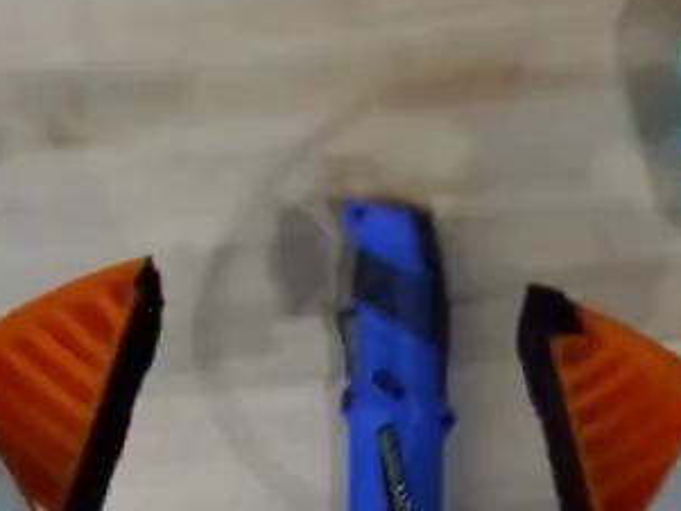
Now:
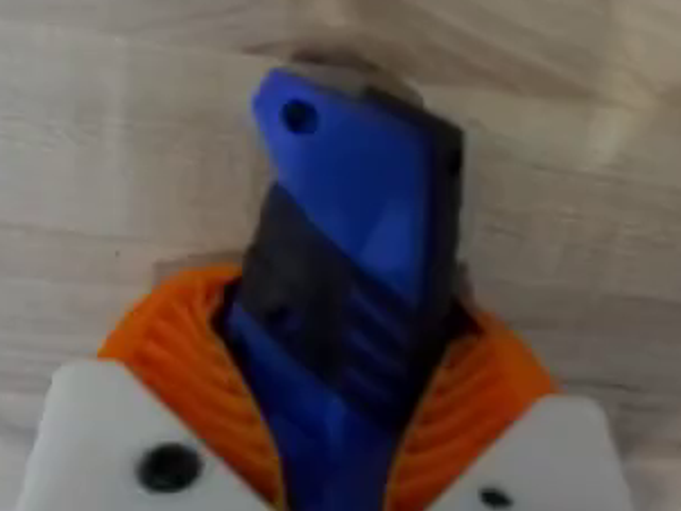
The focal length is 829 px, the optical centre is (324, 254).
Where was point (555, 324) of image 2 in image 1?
[499, 293]
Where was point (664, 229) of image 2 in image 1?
[533, 234]
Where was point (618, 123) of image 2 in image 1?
[491, 192]
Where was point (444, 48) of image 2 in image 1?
[404, 182]
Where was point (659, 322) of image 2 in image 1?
[550, 279]
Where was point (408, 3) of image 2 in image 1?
[383, 168]
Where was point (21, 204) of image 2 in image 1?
[242, 297]
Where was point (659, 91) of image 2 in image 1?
[504, 174]
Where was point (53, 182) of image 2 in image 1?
[253, 283]
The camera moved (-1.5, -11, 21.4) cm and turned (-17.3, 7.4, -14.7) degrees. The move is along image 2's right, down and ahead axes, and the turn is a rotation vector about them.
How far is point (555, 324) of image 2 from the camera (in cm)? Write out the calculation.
Match in image 1: (499, 293)
Lens distortion: small
Without the rotation = (499, 293) rotated by (17.3, -7.4, 14.7) degrees = (410, 73)
Disparity in y = 73 - 324 = -251 px
Pixels from centre = 73 - 254 = -181 px
Depth = (focal length * move down - pixels from centre * move ahead) / disparity = (829 * (-11) - (-181) * 21.4) / (-251) = (-9119 - (-3873.4)) / (-251) = -5245.6 / (-251) = 20.9 cm
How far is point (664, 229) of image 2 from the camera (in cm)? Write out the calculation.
Match in image 1: (533, 234)
Lens distortion: small
Without the rotation = (533, 234) rotated by (17.3, -7.4, 14.7) degrees = (460, 23)
Disparity in y = 23 - 229 = -206 px
Pixels from centre = 23 - 254 = -231 px
Depth = (focal length * move down - pixels from centre * move ahead) / disparity = (829 * (-11) - (-231) * 21.4) / (-206) = (-9119 - (-4943.4)) / (-206) = -4175.6 / (-206) = 20.3 cm
